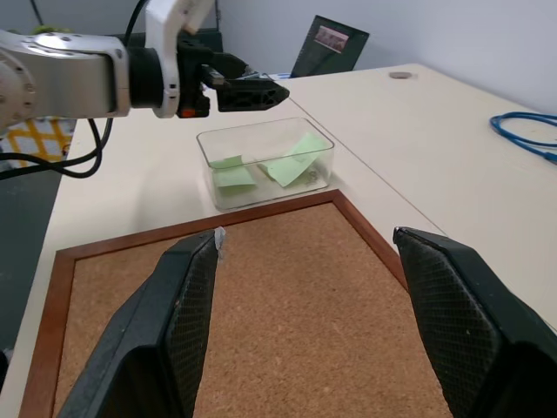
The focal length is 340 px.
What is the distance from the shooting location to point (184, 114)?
1.025 feet

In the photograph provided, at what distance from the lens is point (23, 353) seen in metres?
0.242

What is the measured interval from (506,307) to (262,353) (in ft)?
0.647

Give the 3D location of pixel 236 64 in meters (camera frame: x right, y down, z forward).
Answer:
(-0.034, -0.132, 0.312)

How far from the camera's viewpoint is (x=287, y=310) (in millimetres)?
262

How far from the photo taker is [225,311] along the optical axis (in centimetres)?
26.2

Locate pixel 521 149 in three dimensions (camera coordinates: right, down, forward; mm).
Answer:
(360, -85, 488)

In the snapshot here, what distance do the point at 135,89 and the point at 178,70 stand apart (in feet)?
0.128

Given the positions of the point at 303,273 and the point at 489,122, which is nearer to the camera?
the point at 303,273

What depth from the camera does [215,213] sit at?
1.237 ft

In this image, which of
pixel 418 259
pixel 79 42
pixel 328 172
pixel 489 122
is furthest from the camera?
pixel 489 122

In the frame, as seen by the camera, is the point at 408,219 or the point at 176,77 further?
the point at 408,219

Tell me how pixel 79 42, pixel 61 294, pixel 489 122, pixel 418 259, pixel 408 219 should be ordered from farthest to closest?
pixel 489 122, pixel 408 219, pixel 61 294, pixel 79 42, pixel 418 259

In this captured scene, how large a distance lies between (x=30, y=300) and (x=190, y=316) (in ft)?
0.932

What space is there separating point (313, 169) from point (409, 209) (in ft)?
0.400

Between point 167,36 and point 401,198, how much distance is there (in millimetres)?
291

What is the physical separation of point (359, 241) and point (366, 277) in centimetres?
4.5

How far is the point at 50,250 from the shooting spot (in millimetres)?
330

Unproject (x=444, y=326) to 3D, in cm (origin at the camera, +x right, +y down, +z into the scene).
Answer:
(3.7, 2.6, 7.4)

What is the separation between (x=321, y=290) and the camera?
277 millimetres

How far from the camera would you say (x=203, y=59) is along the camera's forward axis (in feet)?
0.956

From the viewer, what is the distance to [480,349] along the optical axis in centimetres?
6.1
